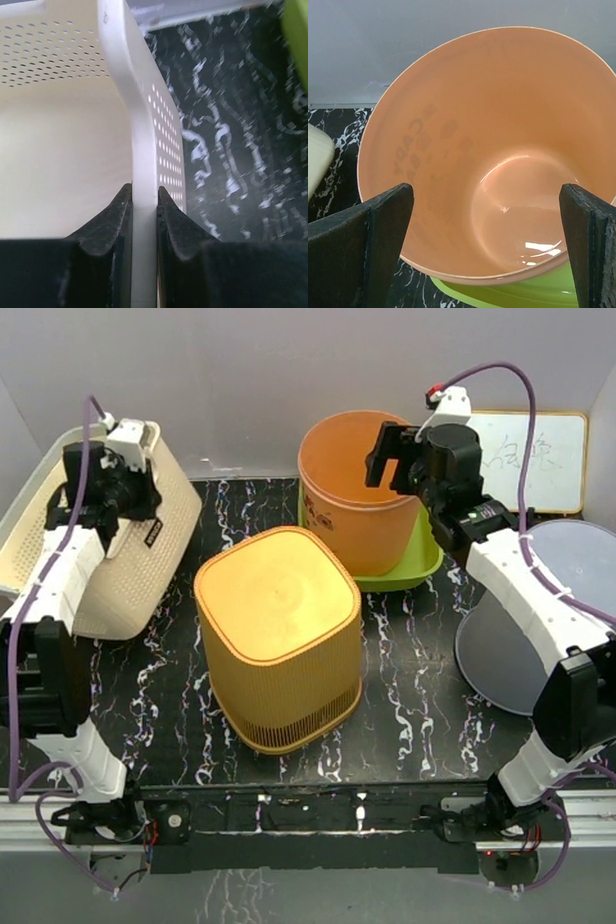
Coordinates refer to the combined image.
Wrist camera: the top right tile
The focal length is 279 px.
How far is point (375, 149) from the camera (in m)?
0.264
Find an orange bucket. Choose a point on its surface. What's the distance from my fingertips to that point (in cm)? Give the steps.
Where the fingertips would meet: at (485, 189), depth ≈ 14.9 cm
Orange bucket: at (498, 128), depth ≈ 41.4 cm
Ahead = object depth − fingertip depth = 41.4 − 14.9 = 26.5 cm
Right of the fingertips ≈ 0.5 cm
Down from the fingertips ≈ -5.9 cm
Total distance = √(ahead² + right² + down²) = √(26.5² + 0.5² + (-5.9)²) = 27.2 cm
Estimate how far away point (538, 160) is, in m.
0.463
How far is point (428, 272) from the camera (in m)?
0.193
